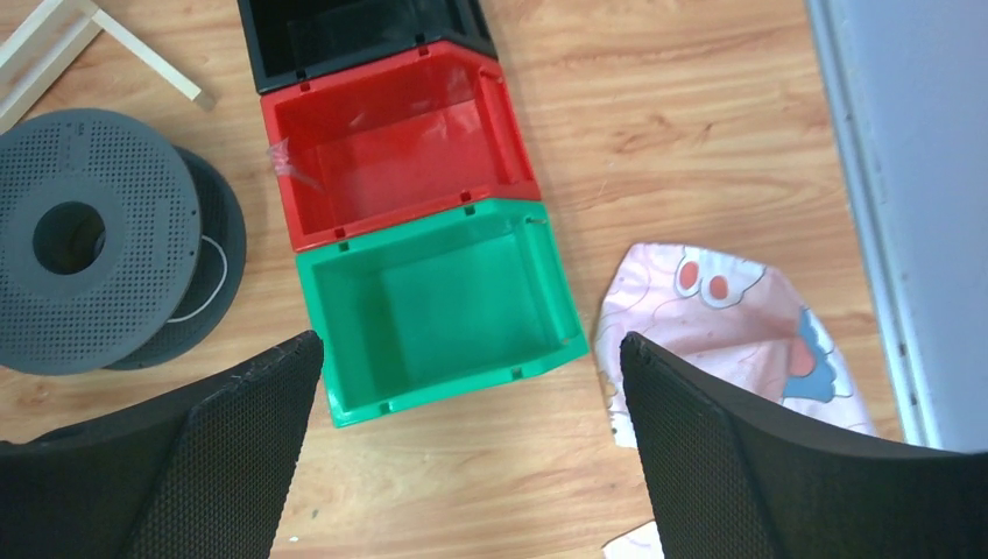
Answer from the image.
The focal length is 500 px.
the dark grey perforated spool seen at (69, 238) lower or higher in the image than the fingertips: Higher.
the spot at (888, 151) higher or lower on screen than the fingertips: Higher.
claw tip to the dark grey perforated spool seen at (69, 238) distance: 16.1 in.
